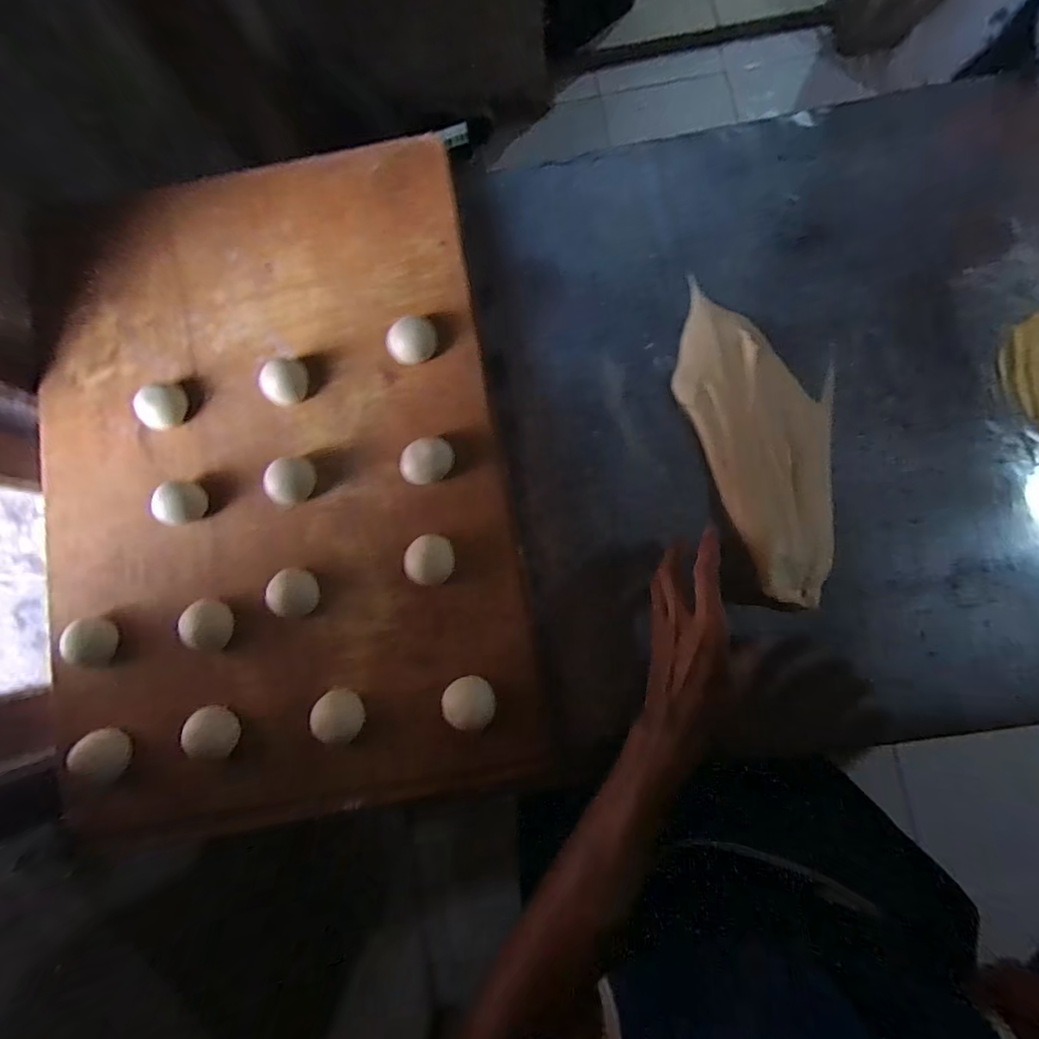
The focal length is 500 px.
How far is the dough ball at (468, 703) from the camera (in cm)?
43.4
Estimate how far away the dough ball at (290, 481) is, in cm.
46.4
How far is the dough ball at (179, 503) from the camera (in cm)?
46.3
